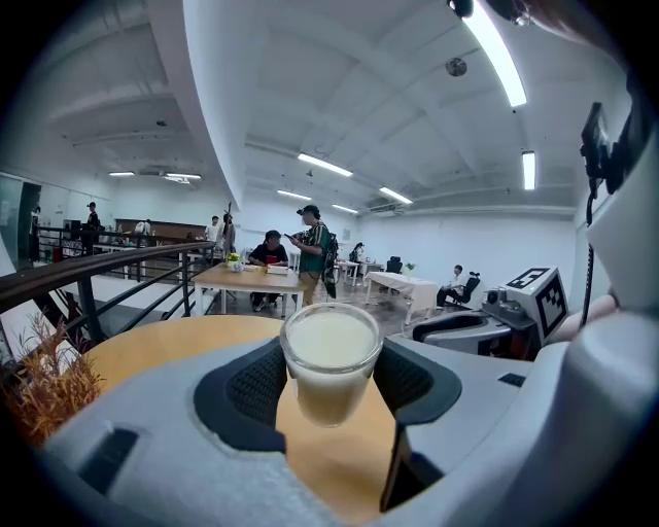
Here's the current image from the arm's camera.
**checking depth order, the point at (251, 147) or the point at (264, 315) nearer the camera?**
the point at (264, 315)

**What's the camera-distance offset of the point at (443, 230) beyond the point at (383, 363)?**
roughly 4.35m

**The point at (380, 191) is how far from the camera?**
roughly 5.19m

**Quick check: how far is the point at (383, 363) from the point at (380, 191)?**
roughly 5.97m

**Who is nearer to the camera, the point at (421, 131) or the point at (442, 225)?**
the point at (421, 131)

